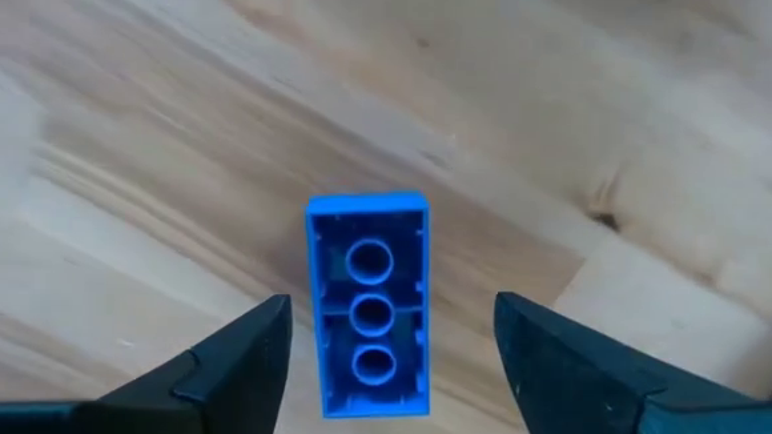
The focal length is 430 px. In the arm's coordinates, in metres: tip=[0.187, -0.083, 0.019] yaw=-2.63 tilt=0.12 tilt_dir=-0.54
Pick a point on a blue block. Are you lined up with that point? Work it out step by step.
Blue block: at (369, 305)
Where the gripper would land: (397, 289)
Gap right in the picture ≈ -0.008 m
Gap up in the picture ≈ -0.006 m
Picture right, in the arm's axes = (cos(yaw), sin(yaw)) = (cos(-2.63), sin(-2.63)) = (-0.872, -0.490)
Picture up, in the arm's axes = (-sin(yaw), cos(yaw)) = (0.490, -0.872)
Move = gap right × picture right + gap up × picture up = -0.008 × (-0.872, -0.490) + (-0.006) × (0.490, -0.872) = (0.004, 0.009) m
New position = tip + move = (0.187, -0.083) + (0.004, 0.009) = (0.191, -0.074) m
Distance to move = √(0.004² + 0.009²) = 0.010 m
Lined up (within 0.02 m)? 0.010 < 0.02, so yes
